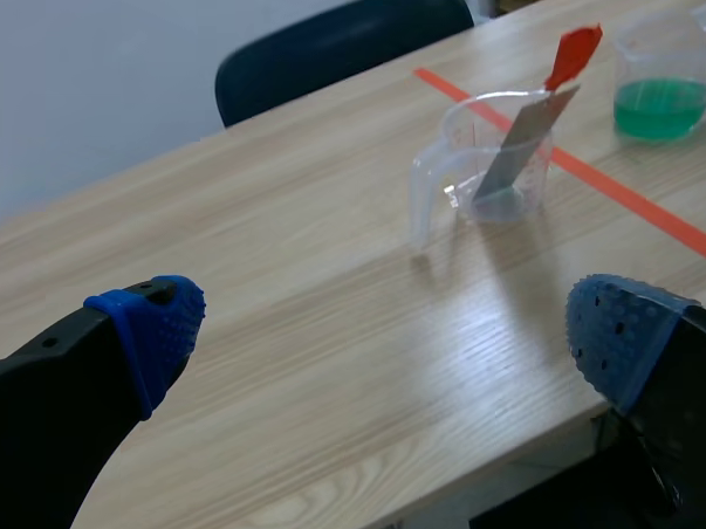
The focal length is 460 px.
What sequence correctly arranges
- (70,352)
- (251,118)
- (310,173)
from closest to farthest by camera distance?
(70,352)
(310,173)
(251,118)

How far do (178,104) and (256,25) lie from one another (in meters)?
0.31

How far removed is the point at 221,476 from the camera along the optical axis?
296 mm

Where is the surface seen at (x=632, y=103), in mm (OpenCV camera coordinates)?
(259, -149, 428)

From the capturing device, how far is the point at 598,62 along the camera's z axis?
569 mm

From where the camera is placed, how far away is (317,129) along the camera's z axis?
0.61m

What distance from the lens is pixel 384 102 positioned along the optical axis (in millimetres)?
625

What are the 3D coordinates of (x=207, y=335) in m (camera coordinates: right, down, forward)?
(-0.124, 0.061, 0.390)

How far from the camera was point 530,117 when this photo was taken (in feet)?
1.01

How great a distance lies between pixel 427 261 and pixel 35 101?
660 millimetres

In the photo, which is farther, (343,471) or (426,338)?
(426,338)

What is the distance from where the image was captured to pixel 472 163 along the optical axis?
35.2cm

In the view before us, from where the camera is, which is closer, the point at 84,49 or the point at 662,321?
the point at 662,321

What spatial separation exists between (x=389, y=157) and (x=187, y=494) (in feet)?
1.27

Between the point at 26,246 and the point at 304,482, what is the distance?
0.50 metres

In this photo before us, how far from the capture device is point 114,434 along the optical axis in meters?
0.09

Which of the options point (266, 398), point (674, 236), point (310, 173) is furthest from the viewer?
point (310, 173)

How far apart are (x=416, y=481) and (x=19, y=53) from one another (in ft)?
2.58

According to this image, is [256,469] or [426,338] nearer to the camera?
[256,469]

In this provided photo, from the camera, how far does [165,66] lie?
0.93m

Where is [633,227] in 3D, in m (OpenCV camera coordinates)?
(0.226, -0.030, 0.370)

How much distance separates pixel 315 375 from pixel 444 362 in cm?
9.4

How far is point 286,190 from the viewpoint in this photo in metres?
0.53
